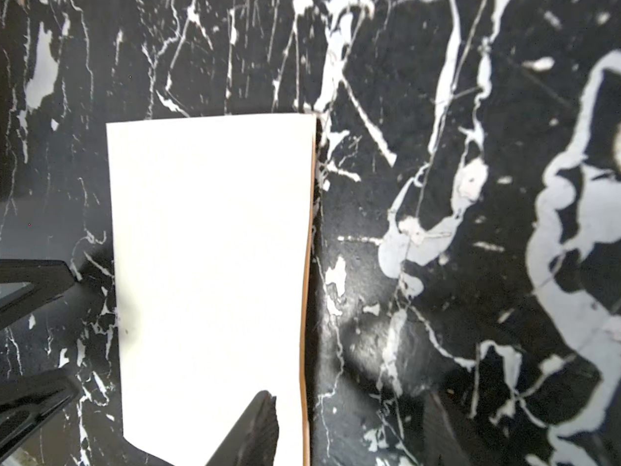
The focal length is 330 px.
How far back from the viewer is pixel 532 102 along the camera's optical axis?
74 mm

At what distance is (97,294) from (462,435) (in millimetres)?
174

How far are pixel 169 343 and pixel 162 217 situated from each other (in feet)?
0.167

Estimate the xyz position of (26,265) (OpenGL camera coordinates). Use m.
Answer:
(-0.124, -0.013, -0.165)

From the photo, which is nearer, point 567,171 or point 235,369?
point 567,171

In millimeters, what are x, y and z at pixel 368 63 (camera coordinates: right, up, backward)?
(17, 47, -94)

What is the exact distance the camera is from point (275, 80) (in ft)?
0.366

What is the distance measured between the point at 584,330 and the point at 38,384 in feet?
0.547

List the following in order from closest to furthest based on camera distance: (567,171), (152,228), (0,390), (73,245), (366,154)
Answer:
(567,171)
(366,154)
(0,390)
(152,228)
(73,245)

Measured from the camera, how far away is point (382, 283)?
10.0 centimetres

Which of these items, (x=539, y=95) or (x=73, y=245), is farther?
(x=73, y=245)

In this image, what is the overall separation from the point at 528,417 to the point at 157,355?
14.6 centimetres

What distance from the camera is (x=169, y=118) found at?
140 mm

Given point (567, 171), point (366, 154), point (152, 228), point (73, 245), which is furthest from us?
point (73, 245)

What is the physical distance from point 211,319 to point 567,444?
0.399 feet

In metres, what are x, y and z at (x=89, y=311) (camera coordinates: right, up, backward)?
(-0.109, -0.036, -0.185)

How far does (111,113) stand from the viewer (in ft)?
0.519

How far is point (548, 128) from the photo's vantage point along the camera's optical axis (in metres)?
0.073

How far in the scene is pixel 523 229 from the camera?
0.258 ft

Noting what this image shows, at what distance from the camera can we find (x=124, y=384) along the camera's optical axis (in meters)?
0.175

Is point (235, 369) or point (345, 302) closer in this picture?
point (345, 302)

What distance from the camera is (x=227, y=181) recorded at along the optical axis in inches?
5.01

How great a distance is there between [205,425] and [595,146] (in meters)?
0.163
